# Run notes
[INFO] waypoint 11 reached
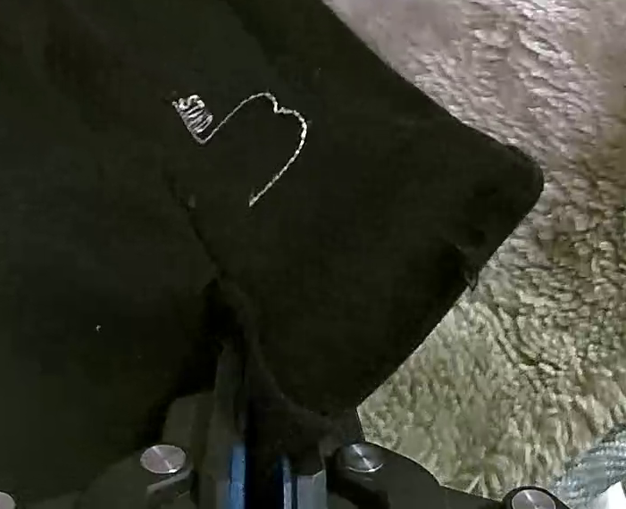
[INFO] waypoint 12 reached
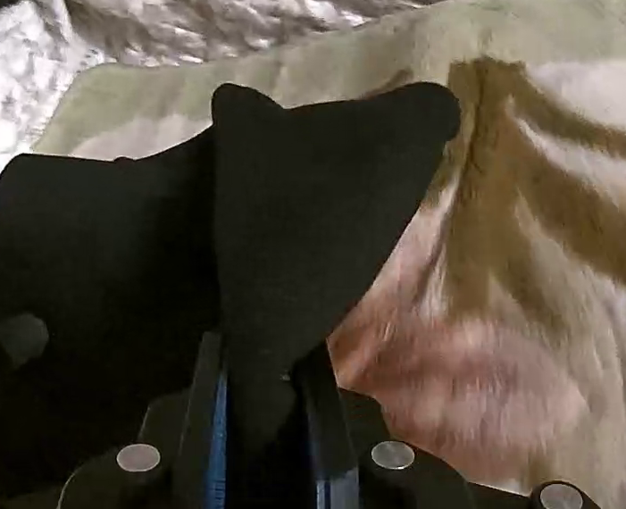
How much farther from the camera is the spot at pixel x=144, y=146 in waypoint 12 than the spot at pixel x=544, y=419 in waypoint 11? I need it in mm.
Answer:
291 mm.
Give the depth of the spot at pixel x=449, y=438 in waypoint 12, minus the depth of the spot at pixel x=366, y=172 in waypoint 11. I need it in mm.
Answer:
36 mm.
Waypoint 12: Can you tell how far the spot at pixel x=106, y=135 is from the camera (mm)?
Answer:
Approx. 431 mm.
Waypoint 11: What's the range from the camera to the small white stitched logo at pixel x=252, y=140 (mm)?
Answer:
Approx. 172 mm.
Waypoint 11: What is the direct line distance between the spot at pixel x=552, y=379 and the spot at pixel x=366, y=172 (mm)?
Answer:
Approx. 72 mm.
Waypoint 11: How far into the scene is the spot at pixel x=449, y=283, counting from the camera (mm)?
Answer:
Approx. 127 mm.
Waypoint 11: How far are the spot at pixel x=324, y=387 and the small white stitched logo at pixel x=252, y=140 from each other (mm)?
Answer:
Approx. 83 mm.
